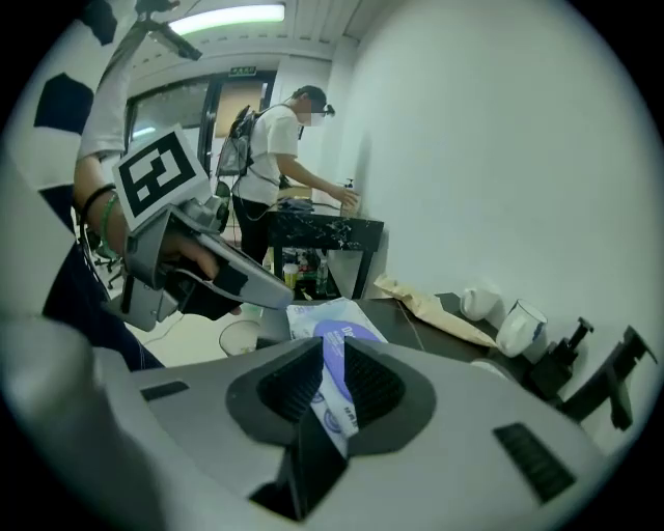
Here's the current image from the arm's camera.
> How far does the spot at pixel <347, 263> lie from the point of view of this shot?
Depth: 111 cm.
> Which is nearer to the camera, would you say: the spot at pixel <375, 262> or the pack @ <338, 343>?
The pack @ <338, 343> is closer.
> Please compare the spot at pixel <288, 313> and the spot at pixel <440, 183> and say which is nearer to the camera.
The spot at pixel <288, 313> is in front.
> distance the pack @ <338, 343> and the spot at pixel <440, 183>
Around 54 cm.
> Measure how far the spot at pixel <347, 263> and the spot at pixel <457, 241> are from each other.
Estimated: 78 cm.
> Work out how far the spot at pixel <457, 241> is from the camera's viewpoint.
About 37 cm.
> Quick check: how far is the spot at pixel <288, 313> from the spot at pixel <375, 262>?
Looks like 66 cm.
